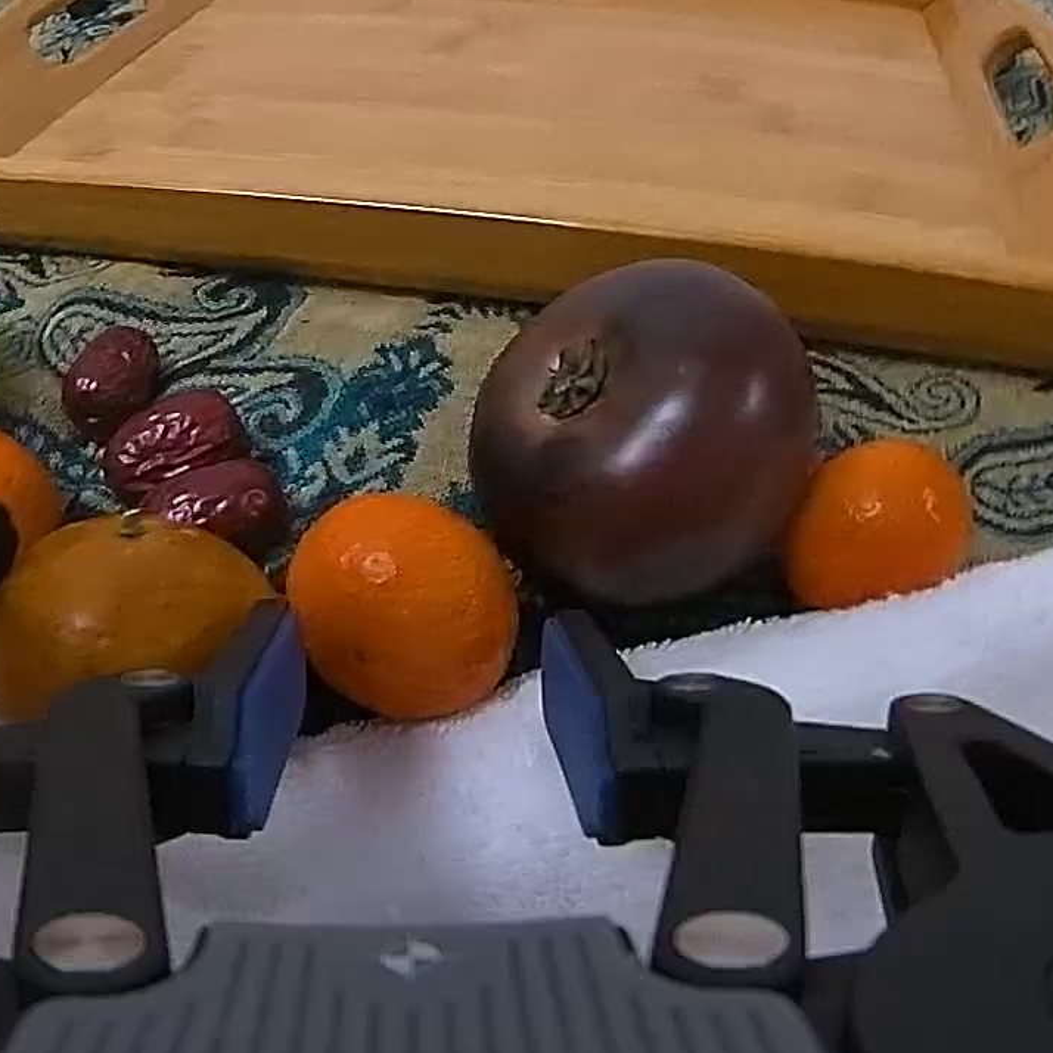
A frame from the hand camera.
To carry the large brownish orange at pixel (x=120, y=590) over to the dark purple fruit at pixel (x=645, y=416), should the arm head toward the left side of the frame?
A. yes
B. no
B. no
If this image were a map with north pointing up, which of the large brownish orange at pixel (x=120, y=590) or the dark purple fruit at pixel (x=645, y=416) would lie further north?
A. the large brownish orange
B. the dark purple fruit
B. the dark purple fruit
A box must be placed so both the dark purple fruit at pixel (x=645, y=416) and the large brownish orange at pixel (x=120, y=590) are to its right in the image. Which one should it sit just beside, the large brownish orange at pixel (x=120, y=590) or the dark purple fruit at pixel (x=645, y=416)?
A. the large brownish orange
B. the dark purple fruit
A. the large brownish orange
